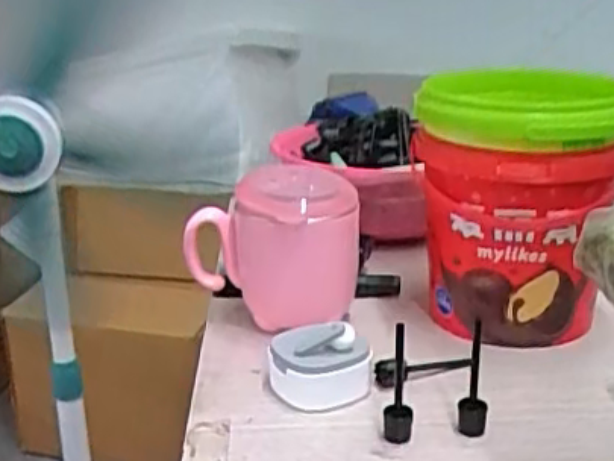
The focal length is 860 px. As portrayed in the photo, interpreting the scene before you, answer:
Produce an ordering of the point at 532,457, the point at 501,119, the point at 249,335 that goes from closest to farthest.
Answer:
the point at 532,457 → the point at 501,119 → the point at 249,335

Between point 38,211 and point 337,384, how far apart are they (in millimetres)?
608

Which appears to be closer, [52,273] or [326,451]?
[326,451]

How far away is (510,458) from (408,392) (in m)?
0.084

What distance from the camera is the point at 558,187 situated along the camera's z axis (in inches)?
19.39

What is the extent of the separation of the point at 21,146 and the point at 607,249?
74.2 centimetres

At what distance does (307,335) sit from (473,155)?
0.456 ft

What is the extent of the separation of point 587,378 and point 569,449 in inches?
2.77

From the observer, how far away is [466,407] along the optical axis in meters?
0.445

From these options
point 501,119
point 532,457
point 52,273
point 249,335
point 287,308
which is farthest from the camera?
point 52,273

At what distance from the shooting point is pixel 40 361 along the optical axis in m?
1.650

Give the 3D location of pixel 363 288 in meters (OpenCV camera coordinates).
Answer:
(0.040, 0.041, 0.612)

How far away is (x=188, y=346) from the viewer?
146.5 centimetres

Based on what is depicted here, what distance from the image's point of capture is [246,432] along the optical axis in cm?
45.1

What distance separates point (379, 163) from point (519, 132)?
205 mm

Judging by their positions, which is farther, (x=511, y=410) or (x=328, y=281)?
(x=328, y=281)

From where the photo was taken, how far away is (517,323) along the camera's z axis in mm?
527

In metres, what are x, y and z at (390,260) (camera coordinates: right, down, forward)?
(0.068, 0.024, 0.697)

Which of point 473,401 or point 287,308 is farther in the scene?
point 287,308

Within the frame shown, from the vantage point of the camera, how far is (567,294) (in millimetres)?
520

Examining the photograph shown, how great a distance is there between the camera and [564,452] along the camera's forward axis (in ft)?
1.414

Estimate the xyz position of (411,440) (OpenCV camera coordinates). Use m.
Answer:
(0.053, 0.107, 0.439)

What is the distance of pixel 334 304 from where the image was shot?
606mm
